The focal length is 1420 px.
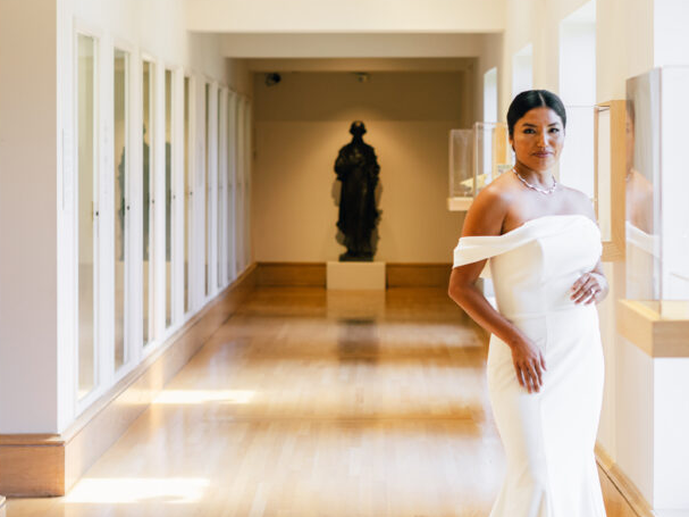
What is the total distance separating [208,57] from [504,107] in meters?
3.61

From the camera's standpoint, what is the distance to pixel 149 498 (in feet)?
22.0

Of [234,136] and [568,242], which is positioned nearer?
[568,242]

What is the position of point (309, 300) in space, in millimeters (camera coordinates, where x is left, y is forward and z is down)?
(435, 17643, 521)

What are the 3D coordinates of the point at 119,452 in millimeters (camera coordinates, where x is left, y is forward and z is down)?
(1232, 7826, 1065)

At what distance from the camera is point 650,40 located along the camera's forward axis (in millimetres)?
5179

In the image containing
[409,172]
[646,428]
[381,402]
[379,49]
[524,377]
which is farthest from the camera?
[409,172]

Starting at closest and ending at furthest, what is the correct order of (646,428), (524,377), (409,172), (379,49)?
(524,377) < (646,428) < (379,49) < (409,172)

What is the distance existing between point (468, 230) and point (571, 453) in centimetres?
71

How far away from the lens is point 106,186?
824 cm

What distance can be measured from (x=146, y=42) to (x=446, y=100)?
35.1 feet

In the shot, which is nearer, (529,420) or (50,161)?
(529,420)

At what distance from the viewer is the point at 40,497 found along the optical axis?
22.2 ft

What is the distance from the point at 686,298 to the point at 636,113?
0.53m

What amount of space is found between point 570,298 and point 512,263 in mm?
194

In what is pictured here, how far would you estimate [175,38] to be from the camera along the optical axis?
11.1 meters

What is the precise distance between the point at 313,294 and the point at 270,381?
788 centimetres

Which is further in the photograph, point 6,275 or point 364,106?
point 364,106

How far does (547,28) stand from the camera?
8301mm

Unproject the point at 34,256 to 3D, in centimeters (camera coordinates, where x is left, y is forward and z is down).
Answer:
(151, 699, -1)

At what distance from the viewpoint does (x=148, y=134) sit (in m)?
9.96

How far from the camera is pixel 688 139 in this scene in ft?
10.1

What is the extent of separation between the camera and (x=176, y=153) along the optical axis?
11.5m
